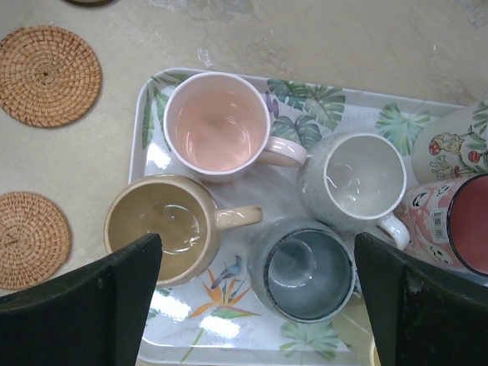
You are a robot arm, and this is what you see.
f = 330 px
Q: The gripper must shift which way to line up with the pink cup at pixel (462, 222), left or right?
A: Right.
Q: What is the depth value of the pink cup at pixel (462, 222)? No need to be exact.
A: 34cm.
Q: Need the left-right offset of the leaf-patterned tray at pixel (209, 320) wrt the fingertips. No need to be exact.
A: 5cm to the left.
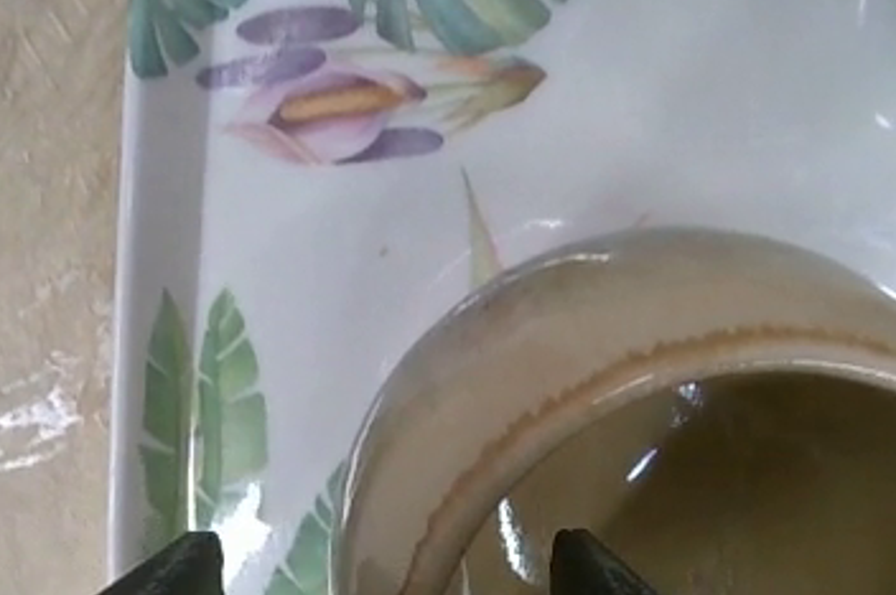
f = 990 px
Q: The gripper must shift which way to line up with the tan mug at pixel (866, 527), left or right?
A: Right.
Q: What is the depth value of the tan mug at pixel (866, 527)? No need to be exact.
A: 16cm.
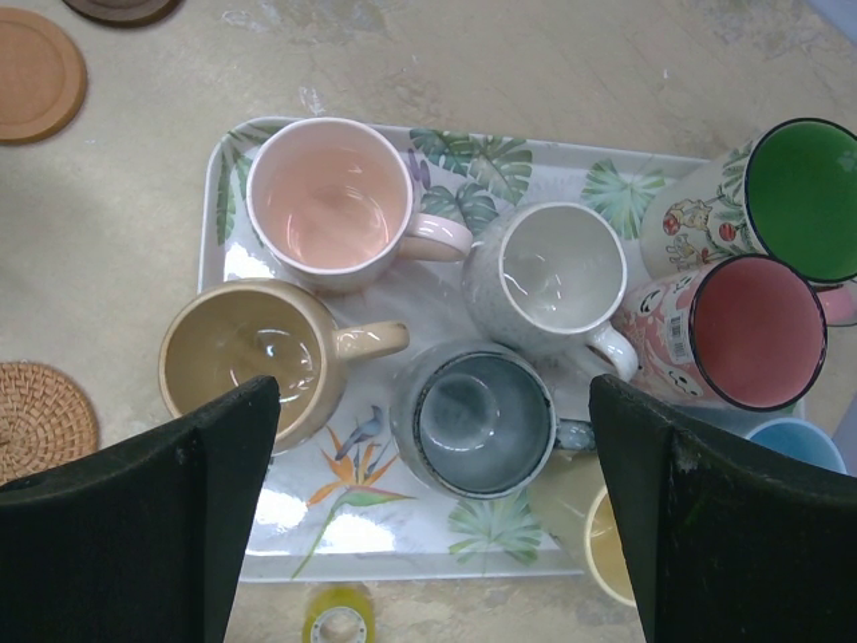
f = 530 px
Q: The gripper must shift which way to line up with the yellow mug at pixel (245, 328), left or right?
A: Left.
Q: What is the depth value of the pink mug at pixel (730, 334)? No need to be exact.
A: 35cm.
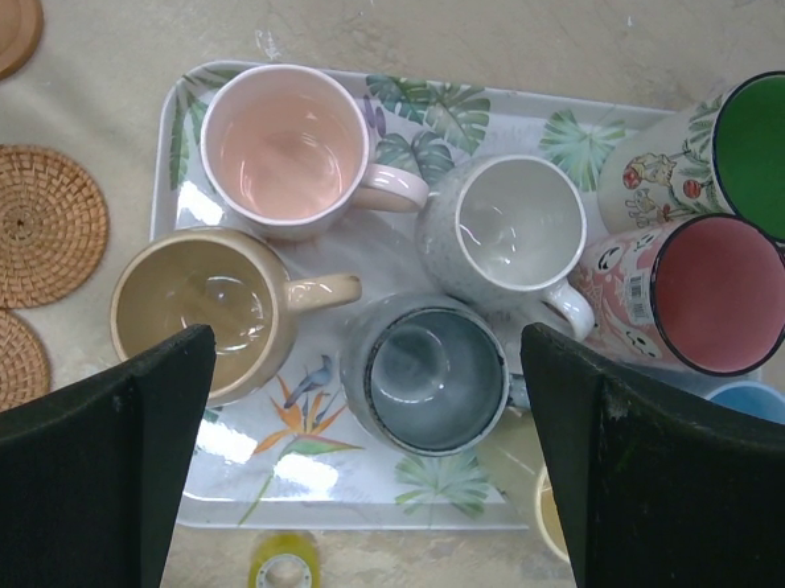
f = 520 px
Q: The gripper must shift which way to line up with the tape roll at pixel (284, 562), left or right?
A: Left.
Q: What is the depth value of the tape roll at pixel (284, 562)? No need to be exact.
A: 35cm.
